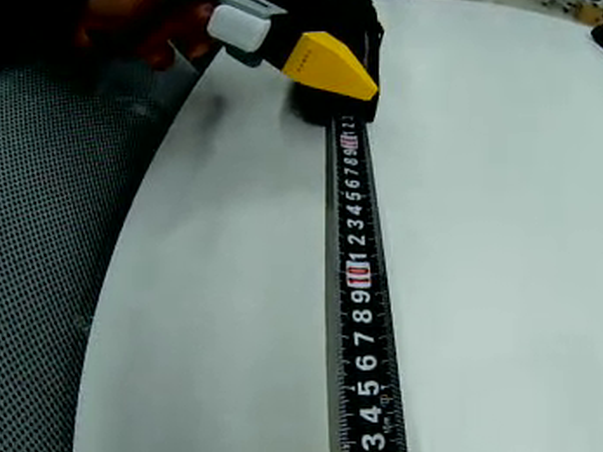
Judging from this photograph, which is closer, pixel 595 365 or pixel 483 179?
pixel 595 365

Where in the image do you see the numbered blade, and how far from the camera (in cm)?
[360, 291], 15.3 cm

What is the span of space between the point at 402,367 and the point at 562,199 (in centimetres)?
14.9

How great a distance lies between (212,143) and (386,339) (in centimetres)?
20.0

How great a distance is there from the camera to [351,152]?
21.7 cm

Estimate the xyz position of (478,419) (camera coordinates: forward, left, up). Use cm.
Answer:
(11.6, -6.8, -7.4)

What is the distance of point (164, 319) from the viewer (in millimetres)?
174

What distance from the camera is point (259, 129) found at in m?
0.27

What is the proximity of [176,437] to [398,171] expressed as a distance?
0.18 metres

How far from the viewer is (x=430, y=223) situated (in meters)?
0.18

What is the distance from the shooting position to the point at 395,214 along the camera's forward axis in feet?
0.63

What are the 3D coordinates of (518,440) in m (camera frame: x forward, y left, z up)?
(0.106, -0.083, -0.081)

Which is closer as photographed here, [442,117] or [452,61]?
[442,117]

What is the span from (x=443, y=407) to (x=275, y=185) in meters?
0.15

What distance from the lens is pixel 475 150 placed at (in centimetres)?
22.0

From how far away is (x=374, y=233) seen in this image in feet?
0.57

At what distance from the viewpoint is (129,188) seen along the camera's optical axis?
27.3cm

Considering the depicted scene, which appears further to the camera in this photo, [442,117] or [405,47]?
[405,47]
